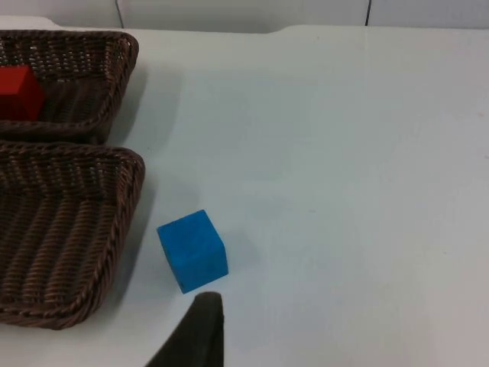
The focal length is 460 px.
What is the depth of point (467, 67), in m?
0.648
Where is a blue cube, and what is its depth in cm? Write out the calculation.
Position in the image: (192, 251)
Edges: (180, 218), (209, 283)
Span in pixels = √((209 − 180)² + (283 − 218)²) = 71 px
Physical span ≈ 6.9 cm
Depth = focal length × physical span / span in pixels = 460 × 6.9 / 71 = 44.7 cm
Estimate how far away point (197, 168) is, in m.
0.548
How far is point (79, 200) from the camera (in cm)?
50.6
